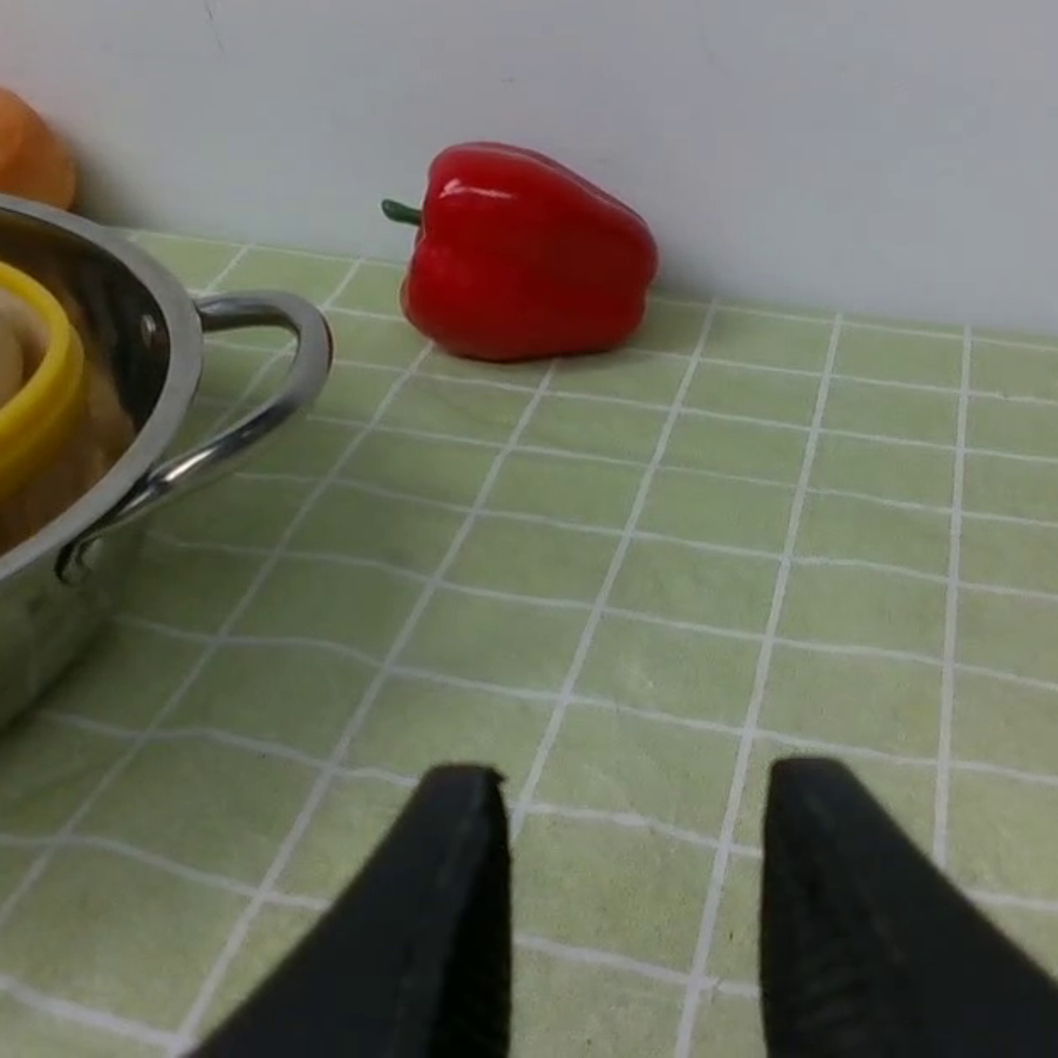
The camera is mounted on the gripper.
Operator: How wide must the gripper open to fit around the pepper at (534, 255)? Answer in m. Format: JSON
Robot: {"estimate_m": 0.087}
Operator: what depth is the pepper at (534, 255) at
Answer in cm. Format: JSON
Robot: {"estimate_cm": 53.0}
